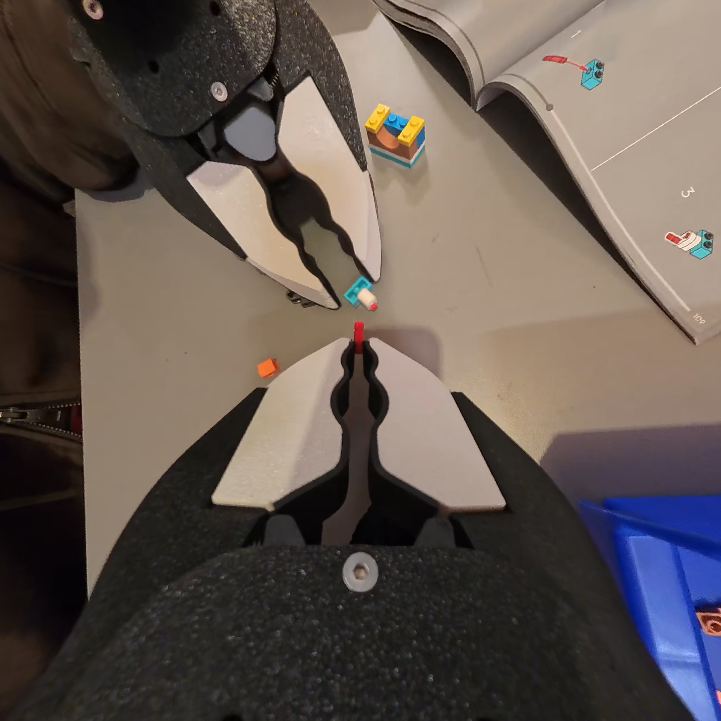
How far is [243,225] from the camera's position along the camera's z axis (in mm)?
146

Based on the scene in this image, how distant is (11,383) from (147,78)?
224 millimetres

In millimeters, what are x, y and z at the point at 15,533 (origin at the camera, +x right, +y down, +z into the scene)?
(-219, 109, 191)

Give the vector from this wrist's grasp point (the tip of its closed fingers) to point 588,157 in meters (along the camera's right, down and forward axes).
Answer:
(0.113, -0.092, 0.005)

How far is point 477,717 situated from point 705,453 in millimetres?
171

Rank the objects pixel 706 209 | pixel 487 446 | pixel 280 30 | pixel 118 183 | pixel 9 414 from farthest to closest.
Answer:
1. pixel 118 183
2. pixel 9 414
3. pixel 706 209
4. pixel 280 30
5. pixel 487 446

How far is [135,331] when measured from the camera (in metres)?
0.223

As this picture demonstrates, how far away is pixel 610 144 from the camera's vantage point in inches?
5.83

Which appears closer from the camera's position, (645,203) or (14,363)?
(645,203)

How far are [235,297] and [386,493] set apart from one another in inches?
7.10

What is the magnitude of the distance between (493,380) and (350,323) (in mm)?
88

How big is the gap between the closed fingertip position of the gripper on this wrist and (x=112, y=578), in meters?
0.112

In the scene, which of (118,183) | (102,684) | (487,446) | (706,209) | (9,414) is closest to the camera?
(102,684)

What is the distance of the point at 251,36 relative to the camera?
112 millimetres

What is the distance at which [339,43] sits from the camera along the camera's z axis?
0.735 ft

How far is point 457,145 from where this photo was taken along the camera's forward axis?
189 millimetres

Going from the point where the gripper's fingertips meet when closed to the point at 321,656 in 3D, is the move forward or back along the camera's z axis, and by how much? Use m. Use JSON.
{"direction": "back", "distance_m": 0.103}

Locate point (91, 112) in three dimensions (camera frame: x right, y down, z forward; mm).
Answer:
(-179, -165, 200)

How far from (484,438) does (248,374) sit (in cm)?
15.7

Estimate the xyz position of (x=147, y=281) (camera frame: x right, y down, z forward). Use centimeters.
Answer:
(-16.1, -6.0, 22.8)

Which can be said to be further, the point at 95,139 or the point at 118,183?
the point at 118,183

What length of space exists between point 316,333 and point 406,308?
0.058 m

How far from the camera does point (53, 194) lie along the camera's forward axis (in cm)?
26.1

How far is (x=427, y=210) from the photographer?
0.186 m

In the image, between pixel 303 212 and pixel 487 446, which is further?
pixel 303 212

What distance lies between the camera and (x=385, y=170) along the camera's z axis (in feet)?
0.648

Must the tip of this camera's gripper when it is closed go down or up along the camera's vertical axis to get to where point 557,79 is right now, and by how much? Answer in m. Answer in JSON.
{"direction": "up", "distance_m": 0.130}
